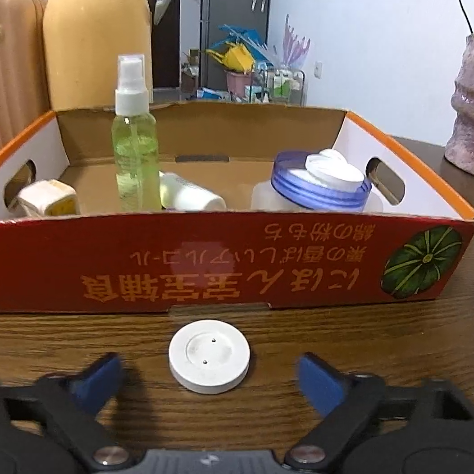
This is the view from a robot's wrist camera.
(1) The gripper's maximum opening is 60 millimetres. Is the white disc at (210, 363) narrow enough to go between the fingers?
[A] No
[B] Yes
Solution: [B] Yes
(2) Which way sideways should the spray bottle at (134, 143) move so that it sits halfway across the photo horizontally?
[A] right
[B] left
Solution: [A] right
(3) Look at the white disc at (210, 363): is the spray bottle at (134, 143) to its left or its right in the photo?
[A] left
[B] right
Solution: [A] left
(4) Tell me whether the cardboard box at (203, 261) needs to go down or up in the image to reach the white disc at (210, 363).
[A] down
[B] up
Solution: [A] down
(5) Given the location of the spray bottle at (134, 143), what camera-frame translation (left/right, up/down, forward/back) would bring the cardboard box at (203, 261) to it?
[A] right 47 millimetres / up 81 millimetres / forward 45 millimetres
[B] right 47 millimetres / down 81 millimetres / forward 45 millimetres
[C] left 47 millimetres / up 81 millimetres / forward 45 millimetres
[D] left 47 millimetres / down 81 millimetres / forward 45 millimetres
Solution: [C] left 47 millimetres / up 81 millimetres / forward 45 millimetres
